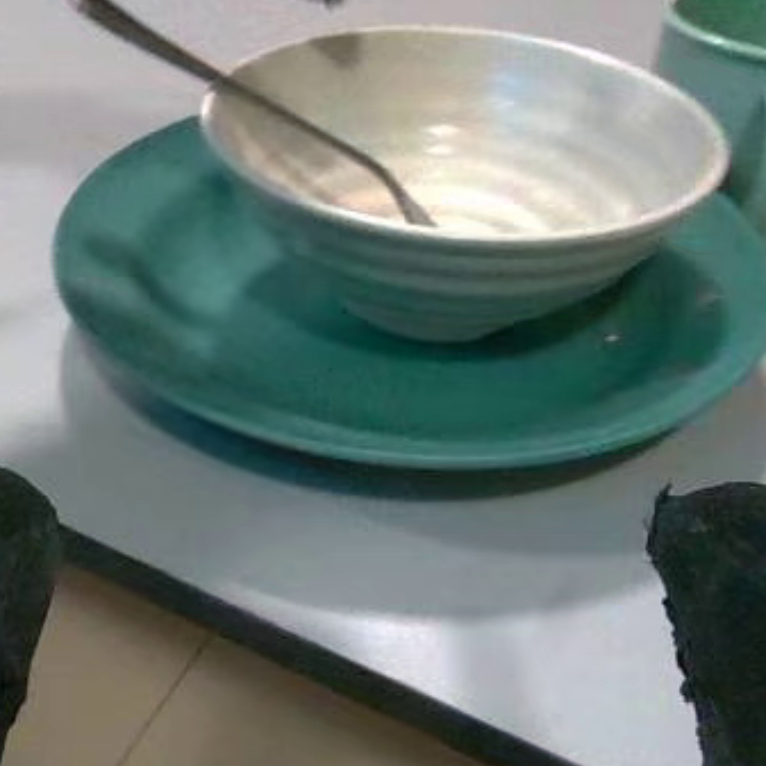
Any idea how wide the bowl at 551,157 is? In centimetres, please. 13
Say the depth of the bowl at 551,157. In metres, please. 0.31
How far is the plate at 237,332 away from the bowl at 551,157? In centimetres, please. 12
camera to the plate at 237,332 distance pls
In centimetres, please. 29
